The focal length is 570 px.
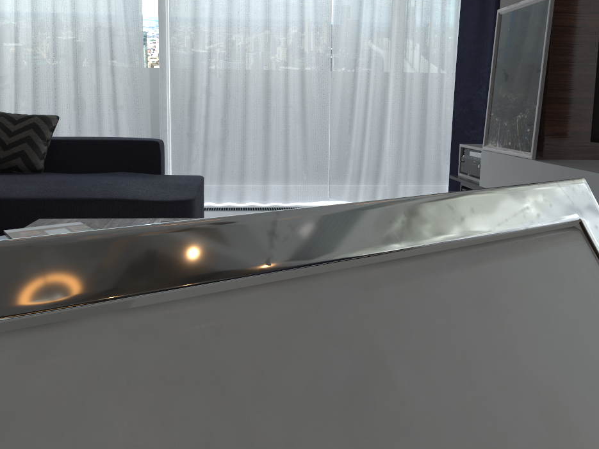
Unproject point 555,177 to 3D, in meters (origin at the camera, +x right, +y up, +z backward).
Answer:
(1.01, 0.19, -2.23)

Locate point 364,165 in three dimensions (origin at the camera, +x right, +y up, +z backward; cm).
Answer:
(47, 43, -409)

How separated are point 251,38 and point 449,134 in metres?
1.59

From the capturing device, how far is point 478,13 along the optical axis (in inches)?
154

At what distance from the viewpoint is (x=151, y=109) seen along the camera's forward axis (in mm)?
3979

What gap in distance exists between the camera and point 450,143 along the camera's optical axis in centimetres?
413

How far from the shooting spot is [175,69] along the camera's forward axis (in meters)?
3.78

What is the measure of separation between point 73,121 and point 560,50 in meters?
3.06

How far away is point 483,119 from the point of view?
4.05m

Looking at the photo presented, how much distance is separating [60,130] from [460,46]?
9.39ft

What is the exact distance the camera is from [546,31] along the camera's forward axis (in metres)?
2.31

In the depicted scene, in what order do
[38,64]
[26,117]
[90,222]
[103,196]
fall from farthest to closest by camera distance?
[38,64] > [26,117] > [103,196] > [90,222]

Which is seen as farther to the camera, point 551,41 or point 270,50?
point 270,50

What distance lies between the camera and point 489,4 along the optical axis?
12.7 feet

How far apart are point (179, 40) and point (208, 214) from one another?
3.95 ft

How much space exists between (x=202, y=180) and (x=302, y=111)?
1089 millimetres

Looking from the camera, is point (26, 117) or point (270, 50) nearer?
point (26, 117)

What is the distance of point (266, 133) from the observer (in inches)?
154

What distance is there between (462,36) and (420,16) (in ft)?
1.08

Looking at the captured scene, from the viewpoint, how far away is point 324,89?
3918mm

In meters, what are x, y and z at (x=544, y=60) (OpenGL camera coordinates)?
(1.03, 0.68, -2.33)

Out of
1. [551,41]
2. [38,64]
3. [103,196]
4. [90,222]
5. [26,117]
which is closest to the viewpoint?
[90,222]
